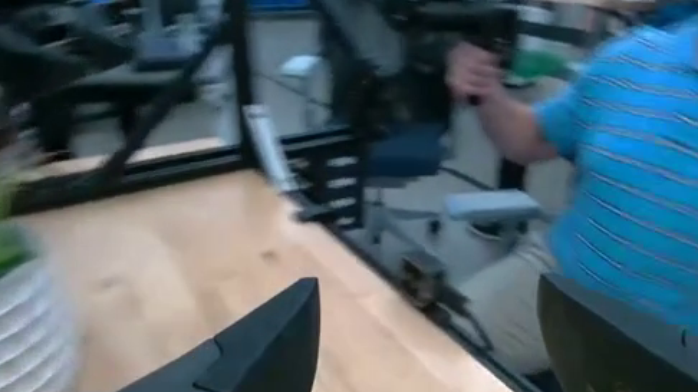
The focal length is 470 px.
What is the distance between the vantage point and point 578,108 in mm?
773

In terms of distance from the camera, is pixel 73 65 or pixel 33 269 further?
pixel 73 65

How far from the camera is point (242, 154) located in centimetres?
78.8

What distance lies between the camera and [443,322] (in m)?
0.450

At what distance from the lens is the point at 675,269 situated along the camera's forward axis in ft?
2.178

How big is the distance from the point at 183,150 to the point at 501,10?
0.581m

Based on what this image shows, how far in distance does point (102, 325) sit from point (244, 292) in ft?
0.437

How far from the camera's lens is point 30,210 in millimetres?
644

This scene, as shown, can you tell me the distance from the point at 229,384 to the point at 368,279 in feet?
1.532

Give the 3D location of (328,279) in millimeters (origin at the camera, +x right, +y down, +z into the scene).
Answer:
(-22, 93, 521)

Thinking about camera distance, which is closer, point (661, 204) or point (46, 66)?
point (46, 66)

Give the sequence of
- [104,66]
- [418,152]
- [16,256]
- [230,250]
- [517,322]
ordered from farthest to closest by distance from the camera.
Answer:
[418,152] > [517,322] > [230,250] > [104,66] > [16,256]

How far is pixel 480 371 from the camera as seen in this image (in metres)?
0.396

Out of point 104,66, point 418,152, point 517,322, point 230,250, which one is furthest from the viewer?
point 418,152

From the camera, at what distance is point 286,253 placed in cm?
56.7

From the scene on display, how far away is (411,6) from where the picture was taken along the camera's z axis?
599mm

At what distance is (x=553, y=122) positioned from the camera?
0.809 m

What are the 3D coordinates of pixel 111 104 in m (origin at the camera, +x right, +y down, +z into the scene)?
(-0.520, -0.201, 1.064)

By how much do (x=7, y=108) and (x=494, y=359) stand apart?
1.549 ft

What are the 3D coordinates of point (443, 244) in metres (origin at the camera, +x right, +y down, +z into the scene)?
(0.419, 0.217, 2.034)

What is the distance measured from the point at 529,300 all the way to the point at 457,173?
1930 mm

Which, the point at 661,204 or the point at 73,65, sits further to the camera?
the point at 661,204

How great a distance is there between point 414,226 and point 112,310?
177.8 cm
